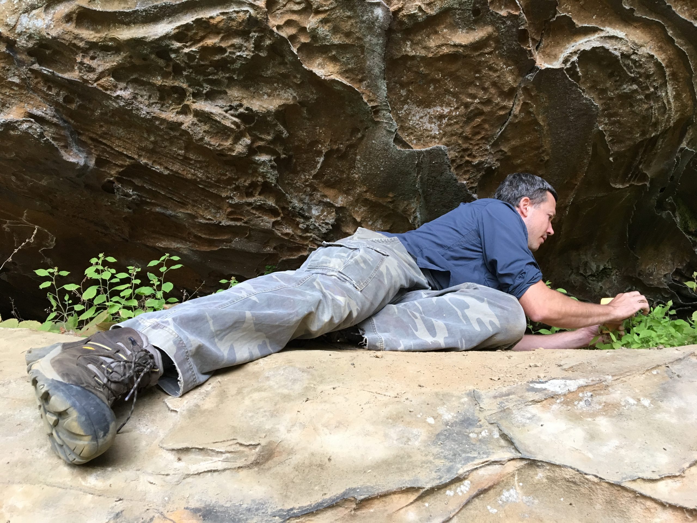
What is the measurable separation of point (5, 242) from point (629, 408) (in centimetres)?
417

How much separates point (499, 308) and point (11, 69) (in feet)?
9.36

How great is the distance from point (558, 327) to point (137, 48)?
2.57m

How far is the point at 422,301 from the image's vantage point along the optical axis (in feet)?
7.52

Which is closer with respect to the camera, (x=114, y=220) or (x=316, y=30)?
(x=316, y=30)

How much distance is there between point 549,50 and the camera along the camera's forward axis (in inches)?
105

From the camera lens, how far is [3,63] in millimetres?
2516

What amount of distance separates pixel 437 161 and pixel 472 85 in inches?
19.0

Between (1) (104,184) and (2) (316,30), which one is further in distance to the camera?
(1) (104,184)

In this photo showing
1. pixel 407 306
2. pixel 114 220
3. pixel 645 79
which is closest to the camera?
pixel 407 306

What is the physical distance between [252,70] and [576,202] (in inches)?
92.0

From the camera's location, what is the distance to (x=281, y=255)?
3.41 m

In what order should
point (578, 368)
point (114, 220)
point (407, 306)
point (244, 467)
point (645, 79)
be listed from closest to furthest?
point (244, 467), point (578, 368), point (407, 306), point (645, 79), point (114, 220)

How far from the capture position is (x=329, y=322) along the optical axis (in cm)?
198

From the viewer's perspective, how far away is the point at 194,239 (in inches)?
133

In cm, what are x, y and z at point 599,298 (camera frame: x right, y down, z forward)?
(198, 29, 369)

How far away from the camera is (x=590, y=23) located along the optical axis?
2607 millimetres

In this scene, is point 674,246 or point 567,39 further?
point 674,246

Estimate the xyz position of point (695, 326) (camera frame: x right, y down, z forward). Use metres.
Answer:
(1.79, 0.34, 2.43)

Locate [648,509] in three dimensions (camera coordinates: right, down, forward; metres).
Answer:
(0.72, 0.59, 1.12)

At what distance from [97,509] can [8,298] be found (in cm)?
406

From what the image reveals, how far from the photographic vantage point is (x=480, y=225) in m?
2.50

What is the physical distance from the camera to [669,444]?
1.30 metres
